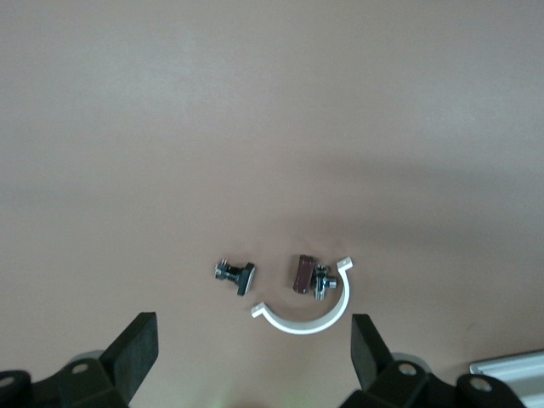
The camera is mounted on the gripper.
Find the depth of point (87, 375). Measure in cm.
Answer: About 10.0 cm.
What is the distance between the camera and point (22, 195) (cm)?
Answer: About 55.1 cm.
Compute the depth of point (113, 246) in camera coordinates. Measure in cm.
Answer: About 57.3 cm.
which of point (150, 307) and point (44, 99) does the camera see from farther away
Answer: Point (150, 307).
